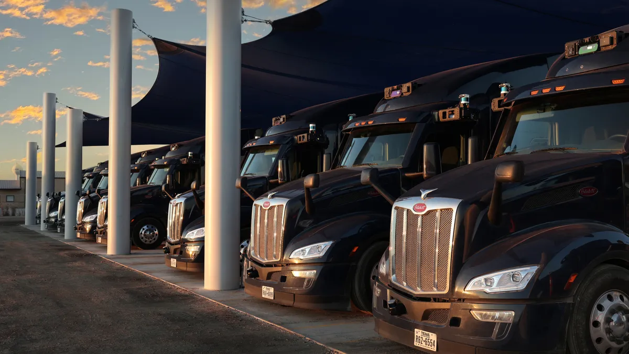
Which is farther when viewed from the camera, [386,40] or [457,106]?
[386,40]

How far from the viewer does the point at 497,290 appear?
487 cm

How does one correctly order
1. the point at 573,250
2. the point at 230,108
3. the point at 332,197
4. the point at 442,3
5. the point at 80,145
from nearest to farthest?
1. the point at 573,250
2. the point at 332,197
3. the point at 230,108
4. the point at 442,3
5. the point at 80,145

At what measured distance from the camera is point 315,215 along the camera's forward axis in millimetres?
8133

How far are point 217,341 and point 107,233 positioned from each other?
11562mm

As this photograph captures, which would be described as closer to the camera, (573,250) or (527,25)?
(573,250)

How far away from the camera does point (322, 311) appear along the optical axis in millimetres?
8234

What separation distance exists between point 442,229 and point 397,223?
22.7 inches

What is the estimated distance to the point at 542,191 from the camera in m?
5.44

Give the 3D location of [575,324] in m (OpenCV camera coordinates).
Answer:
(1.94, 1.10, 4.85)

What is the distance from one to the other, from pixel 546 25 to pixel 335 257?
919 cm

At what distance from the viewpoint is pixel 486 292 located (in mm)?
4922

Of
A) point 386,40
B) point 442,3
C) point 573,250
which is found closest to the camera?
point 573,250

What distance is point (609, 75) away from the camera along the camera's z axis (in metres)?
6.02

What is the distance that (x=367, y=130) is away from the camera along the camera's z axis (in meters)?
9.25

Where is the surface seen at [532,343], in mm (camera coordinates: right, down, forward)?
(1583, 1209, 4723)

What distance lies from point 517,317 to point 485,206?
3.24 ft

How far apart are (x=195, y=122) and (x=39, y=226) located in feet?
34.2

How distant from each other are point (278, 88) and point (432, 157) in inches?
618

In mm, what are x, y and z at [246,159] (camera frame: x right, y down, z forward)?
(-1324, -337, 12703)

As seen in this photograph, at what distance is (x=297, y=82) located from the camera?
21281 millimetres

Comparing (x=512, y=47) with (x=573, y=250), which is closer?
(x=573, y=250)

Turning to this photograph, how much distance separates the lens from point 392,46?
54.5 ft
